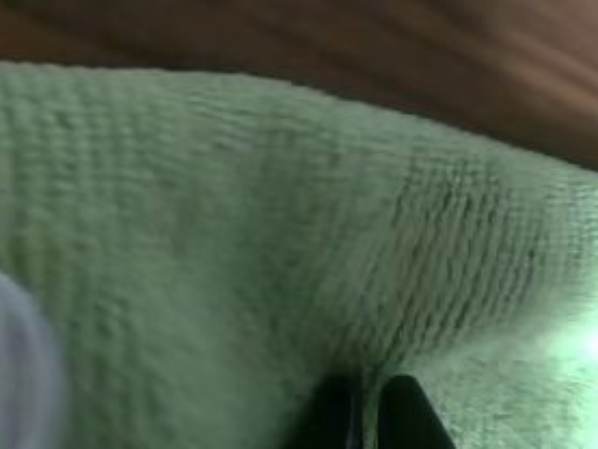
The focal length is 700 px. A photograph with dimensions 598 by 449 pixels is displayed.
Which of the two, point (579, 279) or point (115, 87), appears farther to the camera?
point (579, 279)

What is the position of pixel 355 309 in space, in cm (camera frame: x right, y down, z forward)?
(0.8, 1.2, 10.1)

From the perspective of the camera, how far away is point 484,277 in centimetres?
10.9

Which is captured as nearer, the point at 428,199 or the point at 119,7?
the point at 119,7

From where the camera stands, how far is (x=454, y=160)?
0.10 metres

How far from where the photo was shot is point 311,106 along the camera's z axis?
92 mm

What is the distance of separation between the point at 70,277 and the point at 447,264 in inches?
2.12

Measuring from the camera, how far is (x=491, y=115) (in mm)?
113

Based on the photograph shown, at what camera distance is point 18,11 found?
0.08 metres

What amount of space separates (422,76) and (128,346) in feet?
0.19

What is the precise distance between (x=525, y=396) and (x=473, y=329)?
0.02 metres

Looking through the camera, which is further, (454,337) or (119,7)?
(454,337)

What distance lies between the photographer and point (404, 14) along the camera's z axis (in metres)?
0.10

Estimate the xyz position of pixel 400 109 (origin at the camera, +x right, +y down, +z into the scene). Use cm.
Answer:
(1.5, -1.7, 10.4)

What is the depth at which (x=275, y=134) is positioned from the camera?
8.9cm

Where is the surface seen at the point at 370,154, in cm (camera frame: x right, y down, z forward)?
(1.0, -1.0, 9.6)

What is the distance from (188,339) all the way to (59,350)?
15 mm

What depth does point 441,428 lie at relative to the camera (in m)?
0.08

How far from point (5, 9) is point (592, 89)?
9.9 cm

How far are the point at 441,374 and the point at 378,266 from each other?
23mm

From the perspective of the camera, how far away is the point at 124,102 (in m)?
0.08
